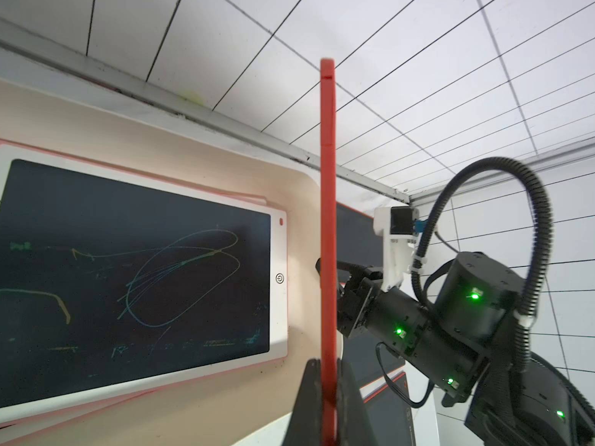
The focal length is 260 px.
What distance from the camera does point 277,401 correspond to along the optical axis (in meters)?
0.282

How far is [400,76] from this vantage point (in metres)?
0.316

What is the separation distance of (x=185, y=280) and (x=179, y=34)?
0.749ft

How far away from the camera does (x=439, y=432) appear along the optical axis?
0.618 meters

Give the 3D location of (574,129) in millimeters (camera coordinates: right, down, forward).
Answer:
(510, -162, 422)

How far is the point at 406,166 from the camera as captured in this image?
55.1cm

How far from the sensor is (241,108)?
365 millimetres

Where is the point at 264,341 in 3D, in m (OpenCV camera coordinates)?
(-0.038, 0.136, 0.319)

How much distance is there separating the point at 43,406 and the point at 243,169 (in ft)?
0.774

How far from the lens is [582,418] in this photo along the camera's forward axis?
184mm

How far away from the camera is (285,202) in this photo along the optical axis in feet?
1.234

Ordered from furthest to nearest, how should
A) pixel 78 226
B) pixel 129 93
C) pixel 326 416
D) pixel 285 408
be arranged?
1. pixel 129 93
2. pixel 285 408
3. pixel 78 226
4. pixel 326 416

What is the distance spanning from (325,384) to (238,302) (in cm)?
24.4

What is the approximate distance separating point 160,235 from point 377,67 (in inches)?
11.77

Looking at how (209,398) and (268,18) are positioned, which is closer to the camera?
(268,18)

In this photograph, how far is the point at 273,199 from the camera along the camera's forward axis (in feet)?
1.203

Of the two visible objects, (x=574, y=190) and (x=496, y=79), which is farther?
(x=574, y=190)

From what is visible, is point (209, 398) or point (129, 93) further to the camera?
point (129, 93)

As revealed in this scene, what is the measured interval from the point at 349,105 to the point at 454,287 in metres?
0.266

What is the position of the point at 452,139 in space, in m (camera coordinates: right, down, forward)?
(0.288, -0.145, 0.451)

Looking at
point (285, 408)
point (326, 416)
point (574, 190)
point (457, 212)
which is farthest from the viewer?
point (457, 212)

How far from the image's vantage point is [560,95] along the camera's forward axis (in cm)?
34.3

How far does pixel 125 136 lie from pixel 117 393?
0.200 m
